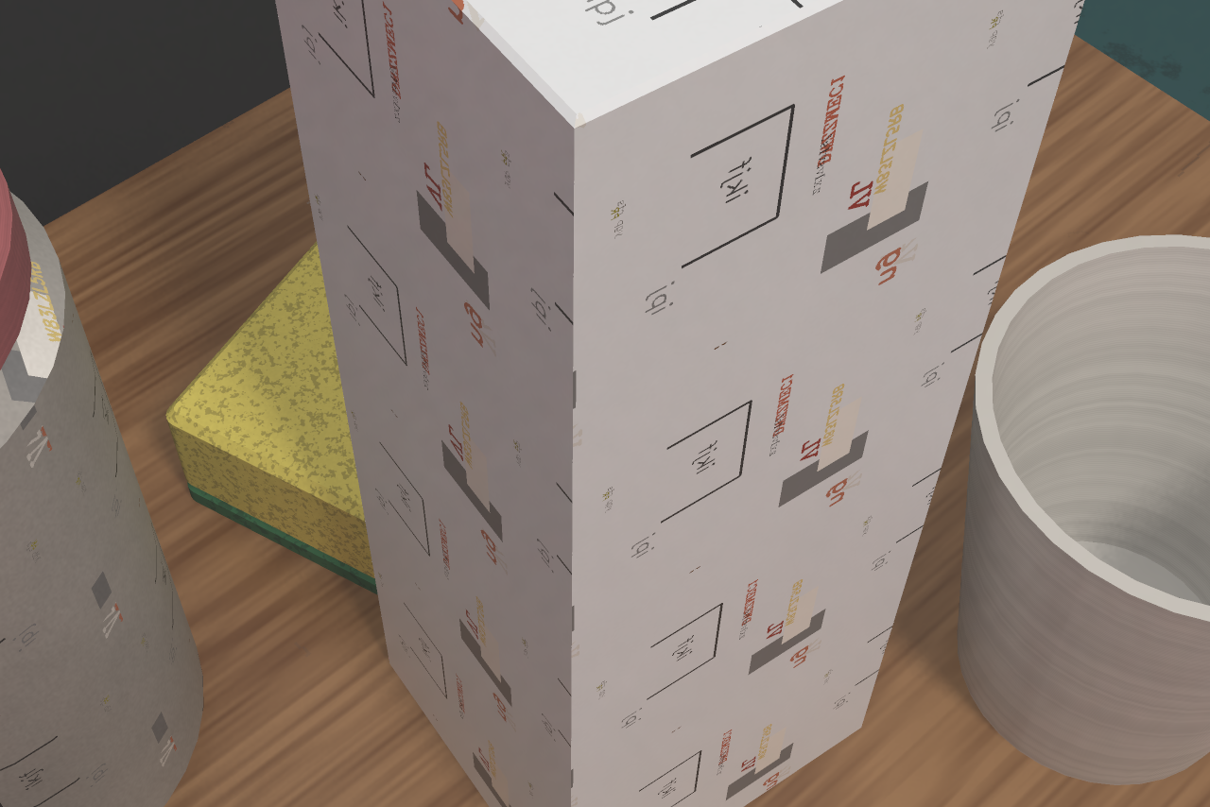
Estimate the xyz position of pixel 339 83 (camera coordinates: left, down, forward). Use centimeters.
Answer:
(3.3, -4.0, 21.8)

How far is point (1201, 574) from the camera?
1.232ft

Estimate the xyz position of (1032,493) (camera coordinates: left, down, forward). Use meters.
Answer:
(-0.091, 0.019, 0.370)

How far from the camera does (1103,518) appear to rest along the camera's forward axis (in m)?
0.381

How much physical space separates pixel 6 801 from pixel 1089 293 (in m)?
0.219

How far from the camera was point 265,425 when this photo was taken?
0.367 meters

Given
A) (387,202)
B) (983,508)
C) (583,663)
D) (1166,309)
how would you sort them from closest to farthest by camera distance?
(387,202), (583,663), (983,508), (1166,309)

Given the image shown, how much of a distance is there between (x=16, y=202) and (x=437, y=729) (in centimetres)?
14.5

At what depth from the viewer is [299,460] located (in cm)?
36.1

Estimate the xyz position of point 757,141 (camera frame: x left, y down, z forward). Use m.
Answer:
(-0.016, -0.028, 0.185)

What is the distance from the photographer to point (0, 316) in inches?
9.49

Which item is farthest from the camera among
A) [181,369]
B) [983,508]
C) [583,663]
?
[181,369]

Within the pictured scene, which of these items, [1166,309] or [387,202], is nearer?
[387,202]

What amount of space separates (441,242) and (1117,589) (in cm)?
13.5

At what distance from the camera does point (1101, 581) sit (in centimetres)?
28.4

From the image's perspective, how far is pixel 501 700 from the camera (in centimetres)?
29.9

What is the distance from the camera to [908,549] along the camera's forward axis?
0.303m

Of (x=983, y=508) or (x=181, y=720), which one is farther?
(x=181, y=720)

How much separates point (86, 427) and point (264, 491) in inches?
3.98

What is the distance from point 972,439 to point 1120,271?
4.7cm

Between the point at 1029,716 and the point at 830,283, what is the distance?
0.521 ft

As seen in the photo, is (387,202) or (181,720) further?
(181,720)

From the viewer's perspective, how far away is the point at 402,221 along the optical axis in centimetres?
22.2
